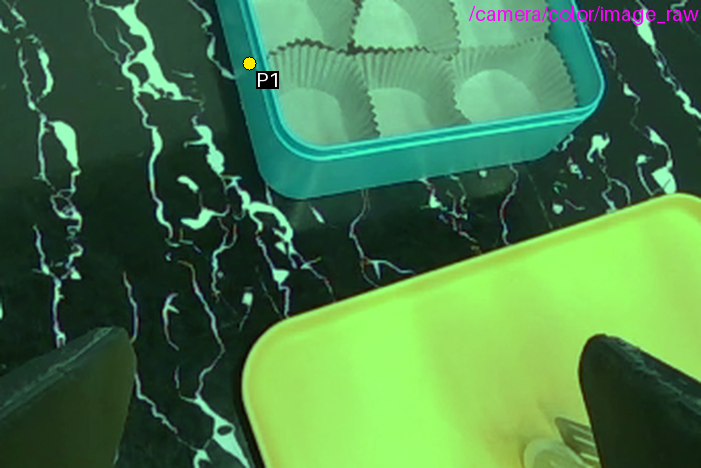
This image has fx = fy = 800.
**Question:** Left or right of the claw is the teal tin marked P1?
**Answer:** left

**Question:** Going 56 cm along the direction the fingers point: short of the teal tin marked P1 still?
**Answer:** no

